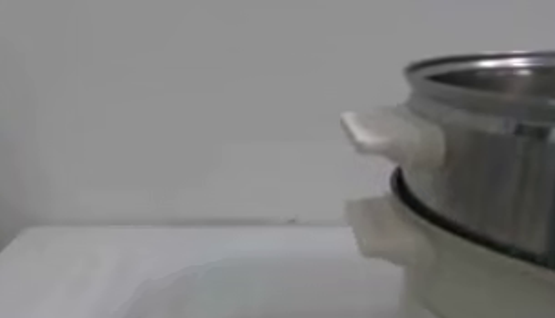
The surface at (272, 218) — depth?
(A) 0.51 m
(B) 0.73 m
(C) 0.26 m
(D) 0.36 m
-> (B)
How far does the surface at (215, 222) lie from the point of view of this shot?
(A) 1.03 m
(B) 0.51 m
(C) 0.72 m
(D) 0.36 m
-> (C)
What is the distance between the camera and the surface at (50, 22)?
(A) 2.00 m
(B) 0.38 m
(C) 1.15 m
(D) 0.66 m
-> (D)
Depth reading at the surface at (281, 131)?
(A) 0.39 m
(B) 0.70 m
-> (B)
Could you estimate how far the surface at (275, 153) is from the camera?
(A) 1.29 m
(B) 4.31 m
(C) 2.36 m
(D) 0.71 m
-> (D)
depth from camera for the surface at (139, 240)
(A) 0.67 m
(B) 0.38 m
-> (A)
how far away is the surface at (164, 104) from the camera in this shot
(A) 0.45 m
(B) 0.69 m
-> (B)
